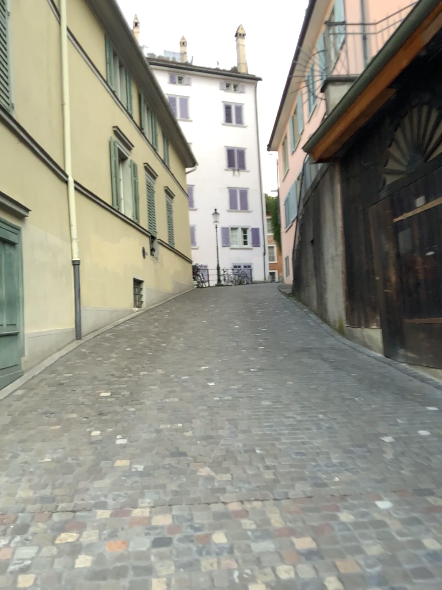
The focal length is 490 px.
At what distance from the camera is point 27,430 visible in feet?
13.1

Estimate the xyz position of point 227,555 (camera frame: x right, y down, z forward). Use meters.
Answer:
(0.03, 1.23, 2.30)

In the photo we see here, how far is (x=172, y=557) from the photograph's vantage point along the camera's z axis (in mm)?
2295

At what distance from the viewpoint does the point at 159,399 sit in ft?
16.0

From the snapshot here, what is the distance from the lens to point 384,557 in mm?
2258

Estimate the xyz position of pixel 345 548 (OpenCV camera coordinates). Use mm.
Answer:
(588, 1215, 2328)

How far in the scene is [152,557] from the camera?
90.4 inches

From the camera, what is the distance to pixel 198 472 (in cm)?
319

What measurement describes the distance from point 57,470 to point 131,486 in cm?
58

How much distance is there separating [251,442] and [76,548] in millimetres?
1632

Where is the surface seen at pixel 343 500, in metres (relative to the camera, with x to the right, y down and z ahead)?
(0.69, 1.18, 2.79)

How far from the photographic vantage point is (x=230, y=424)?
4133mm

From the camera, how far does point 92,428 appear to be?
13.2 ft

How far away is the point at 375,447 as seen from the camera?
358 centimetres
